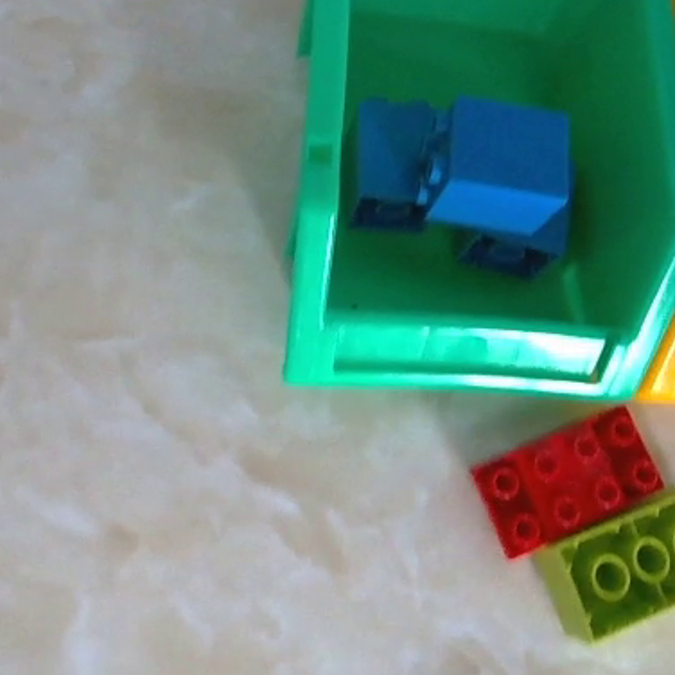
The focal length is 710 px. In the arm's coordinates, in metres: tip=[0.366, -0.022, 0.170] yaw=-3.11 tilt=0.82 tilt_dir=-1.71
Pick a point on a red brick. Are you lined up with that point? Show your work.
Red brick: at (569, 476)
Spot straight below the gripper: (256, 536)
Error right in the picture ≈ 0.104 m
Error up in the picture ≈ 0.020 m
Picture right, in the arm's axes = (cos(yaw), sin(yaw)) = (cos(-3.11), sin(-3.11)) = (-1.000, -0.032)
Picture up, in the arm's axes = (-sin(yaw), cos(yaw)) = (0.032, -1.000)
Move = error right × picture right + error up × picture up = 0.104 × (-1.000, -0.032) + 0.020 × (0.032, -1.000) = (-0.103, -0.023) m
New position = tip + move = (0.366, -0.022) + (-0.103, -0.023) = (0.263, -0.045) m
Distance to move = √((-0.103)² + (-0.023)²) = 0.106 m
Lined up (within 0.02 m)? 0.106 ≥ 0.02, so no
